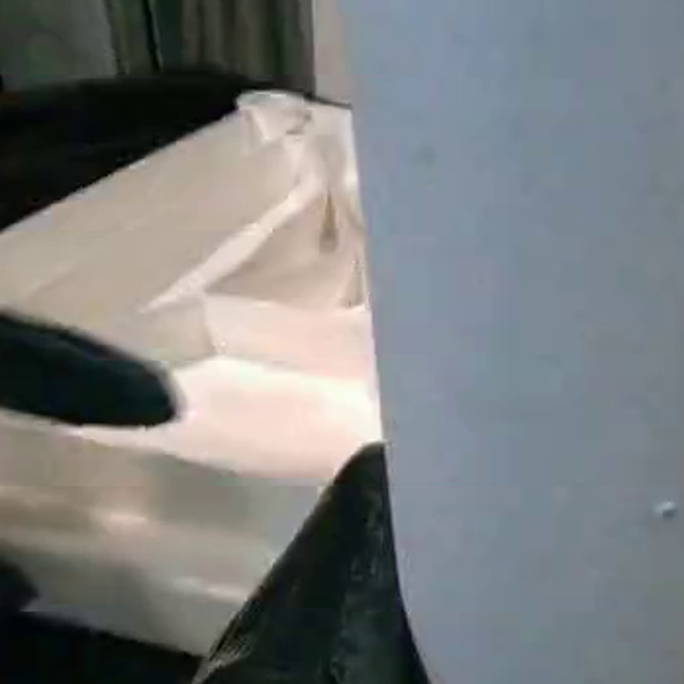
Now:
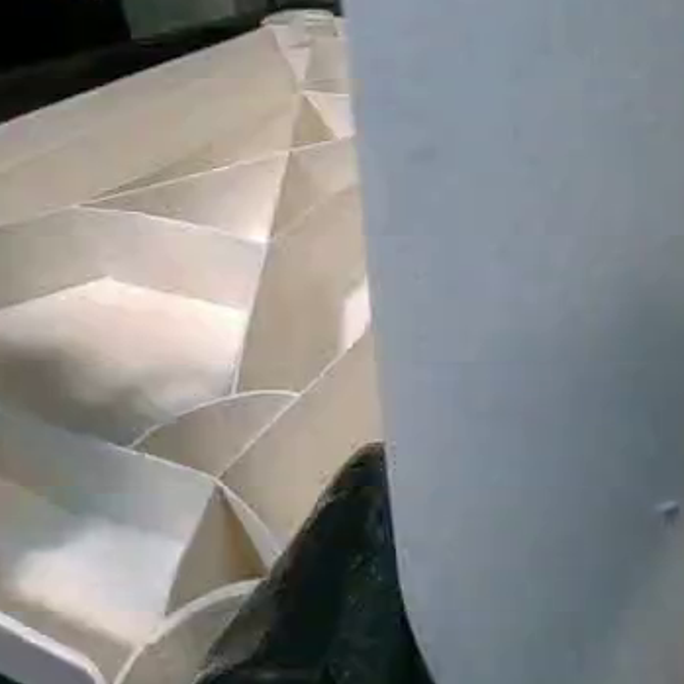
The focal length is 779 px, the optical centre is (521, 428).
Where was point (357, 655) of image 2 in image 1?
on the gripper
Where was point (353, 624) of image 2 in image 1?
on the gripper
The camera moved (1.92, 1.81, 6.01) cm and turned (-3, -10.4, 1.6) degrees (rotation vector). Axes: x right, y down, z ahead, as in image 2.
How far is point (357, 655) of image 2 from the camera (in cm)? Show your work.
Match in image 1: it moves with the camera, so can't triangulate
Estimated depth: about 6.1 cm
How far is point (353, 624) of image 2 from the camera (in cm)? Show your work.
Match in image 1: it moves with the camera, so can't triangulate
Estimated depth: about 6.3 cm
